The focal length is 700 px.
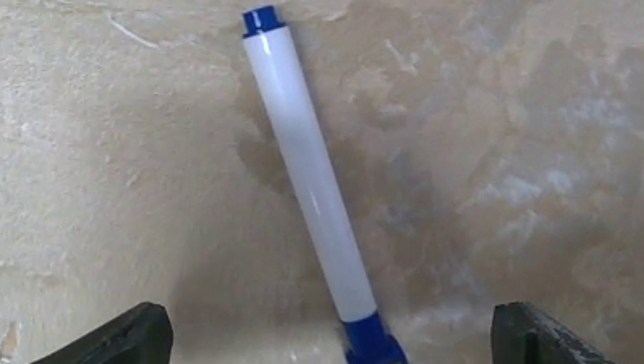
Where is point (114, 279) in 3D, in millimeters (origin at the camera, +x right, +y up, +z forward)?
(-46, -22, 158)

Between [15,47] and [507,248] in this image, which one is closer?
[15,47]

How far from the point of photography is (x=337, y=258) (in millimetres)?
160

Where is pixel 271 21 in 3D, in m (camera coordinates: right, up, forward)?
(-0.010, 0.034, 0.148)

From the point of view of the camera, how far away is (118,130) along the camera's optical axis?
0.152m

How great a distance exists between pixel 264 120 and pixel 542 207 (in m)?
0.071

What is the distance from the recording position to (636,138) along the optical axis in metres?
0.168

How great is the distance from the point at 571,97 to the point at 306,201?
68 mm

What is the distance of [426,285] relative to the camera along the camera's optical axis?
6.59 inches

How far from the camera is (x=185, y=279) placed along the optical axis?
0.524 feet

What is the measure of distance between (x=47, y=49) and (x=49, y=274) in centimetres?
4.8

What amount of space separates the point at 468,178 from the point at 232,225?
0.056 metres

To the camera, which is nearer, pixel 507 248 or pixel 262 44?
pixel 262 44

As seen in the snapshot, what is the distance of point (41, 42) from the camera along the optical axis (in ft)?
0.483

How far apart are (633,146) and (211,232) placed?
0.344 feet

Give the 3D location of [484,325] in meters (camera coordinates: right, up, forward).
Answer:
(0.041, -0.036, 0.171)

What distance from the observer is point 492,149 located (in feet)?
0.536

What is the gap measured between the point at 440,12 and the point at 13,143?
0.096m

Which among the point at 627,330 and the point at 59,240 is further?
the point at 627,330

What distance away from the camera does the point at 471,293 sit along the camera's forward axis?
16.9 cm

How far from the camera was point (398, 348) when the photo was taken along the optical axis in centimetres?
16.6
